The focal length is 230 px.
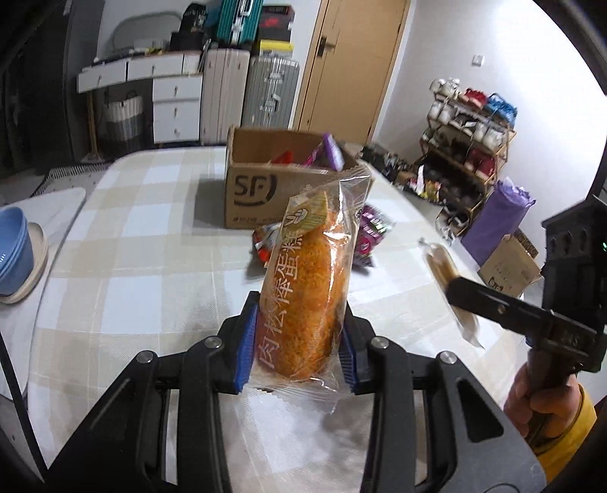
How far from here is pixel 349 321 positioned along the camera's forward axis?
10.0cm

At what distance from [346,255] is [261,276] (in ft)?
0.605

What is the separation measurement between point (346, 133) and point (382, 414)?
3.426 meters

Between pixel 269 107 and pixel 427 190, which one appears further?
pixel 269 107

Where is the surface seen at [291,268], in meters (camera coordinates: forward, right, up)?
(0.108, -0.003, -0.015)

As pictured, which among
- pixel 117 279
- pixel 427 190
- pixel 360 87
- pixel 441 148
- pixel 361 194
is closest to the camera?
pixel 361 194

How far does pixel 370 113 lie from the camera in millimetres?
2911

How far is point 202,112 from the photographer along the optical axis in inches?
66.87

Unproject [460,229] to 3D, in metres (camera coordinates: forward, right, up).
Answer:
(1.692, 1.428, 0.064)

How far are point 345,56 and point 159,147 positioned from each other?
94.48 inches

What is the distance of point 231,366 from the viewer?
69 millimetres

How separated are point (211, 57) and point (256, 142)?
1679 mm

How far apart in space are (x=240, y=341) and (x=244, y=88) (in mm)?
2126

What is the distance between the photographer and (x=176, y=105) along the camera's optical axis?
154.8 centimetres

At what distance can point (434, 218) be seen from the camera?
50.17 inches

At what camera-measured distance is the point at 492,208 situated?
1366 mm

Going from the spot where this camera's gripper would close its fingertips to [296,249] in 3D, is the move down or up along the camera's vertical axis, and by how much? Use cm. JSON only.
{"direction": "up", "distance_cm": 2.9}

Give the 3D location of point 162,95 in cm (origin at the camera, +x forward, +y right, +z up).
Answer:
(143.3, -114.1, 118.9)

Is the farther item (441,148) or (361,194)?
(441,148)

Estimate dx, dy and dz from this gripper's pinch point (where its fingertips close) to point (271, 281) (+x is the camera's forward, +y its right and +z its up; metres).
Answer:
(-0.018, -0.013, 0.013)

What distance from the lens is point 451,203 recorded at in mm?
1769

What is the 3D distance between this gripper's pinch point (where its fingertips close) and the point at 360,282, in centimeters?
19.2

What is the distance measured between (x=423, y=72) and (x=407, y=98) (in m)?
0.480

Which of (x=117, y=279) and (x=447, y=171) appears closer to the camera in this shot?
(x=117, y=279)

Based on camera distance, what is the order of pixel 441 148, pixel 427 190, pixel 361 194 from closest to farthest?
pixel 361 194
pixel 427 190
pixel 441 148

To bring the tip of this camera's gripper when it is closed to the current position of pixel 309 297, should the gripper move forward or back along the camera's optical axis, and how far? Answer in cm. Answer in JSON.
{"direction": "back", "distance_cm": 2.8}

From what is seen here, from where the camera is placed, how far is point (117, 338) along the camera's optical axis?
16.9 centimetres
